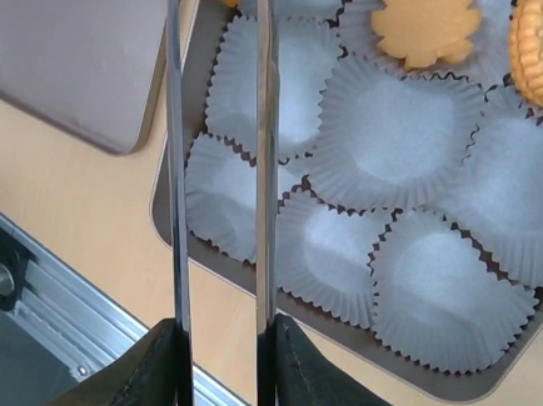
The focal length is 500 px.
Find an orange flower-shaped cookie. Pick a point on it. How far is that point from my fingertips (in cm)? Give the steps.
Where the fingertips would meet: pixel (227, 329), depth ≈ 14.9 cm
Orange flower-shaped cookie: pixel (427, 20), depth ≈ 20.7 cm
Ahead = object depth − fingertip depth = 20.7 − 14.9 = 5.8 cm
Right of the fingertips ≈ 8.2 cm
Down from the fingertips ≈ -12.2 cm
Total distance = √(ahead² + right² + down²) = √(5.8² + 8.2² + (-12.2)²) = 15.8 cm
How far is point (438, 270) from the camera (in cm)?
24.2
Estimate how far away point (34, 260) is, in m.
0.413
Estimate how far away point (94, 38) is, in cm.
31.3
